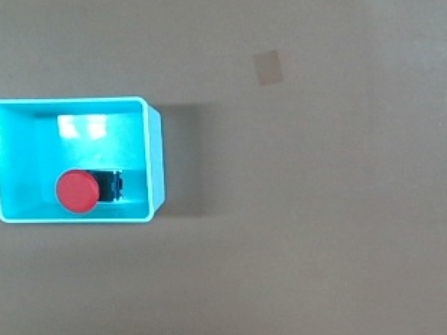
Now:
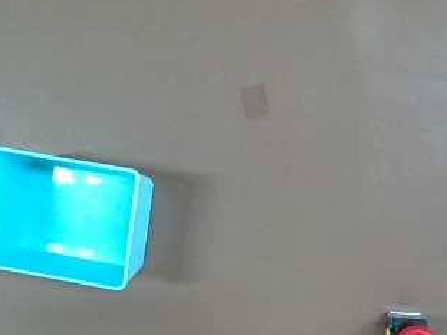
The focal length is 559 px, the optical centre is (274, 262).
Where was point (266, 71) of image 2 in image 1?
[280, 36]
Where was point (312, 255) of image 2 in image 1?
[327, 220]
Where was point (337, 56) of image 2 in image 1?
[350, 20]
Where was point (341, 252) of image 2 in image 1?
[355, 217]
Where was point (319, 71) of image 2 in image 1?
[333, 35]
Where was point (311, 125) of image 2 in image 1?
[325, 91]
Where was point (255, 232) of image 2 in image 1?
[270, 198]
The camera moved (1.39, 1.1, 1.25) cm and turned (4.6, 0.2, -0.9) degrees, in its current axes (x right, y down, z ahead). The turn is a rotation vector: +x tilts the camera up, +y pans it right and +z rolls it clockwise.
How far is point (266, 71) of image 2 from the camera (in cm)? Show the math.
In image 1: (280, 36)
Lens distortion: small
Without the rotation = (280, 36) rotated by (-4.6, -0.2, 0.9) degrees = (281, 87)
Parallax in y = 87 - 71 = 16 px
Pixels from centre = 87 - 262 = -175 px
Depth = (focal length · move down - pixels from centre · move ahead) / parallax = (559 · 1.1 - (-175) · 1.25) / 16 = (614.9 - (-218.75)) / 16 = 833.65 / 16 = 52.1 cm
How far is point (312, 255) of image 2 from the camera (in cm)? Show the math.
In image 1: (327, 220)
Lens distortion: small
Without the rotation = (327, 220) rotated by (-4.6, -0.2, 0.9) degrees = (325, 266)
Parallax in x = 325 - 312 = 13 px
Pixels from centre = 325 - 274 = 51 px
Depth = (focal length · move right - pixels from centre · move ahead) / parallax = (559 · 1.39 - 51 · 1.25) / 13 = (777.01 - 63.75) / 13 = 713.26 / 13 = 54.9 cm
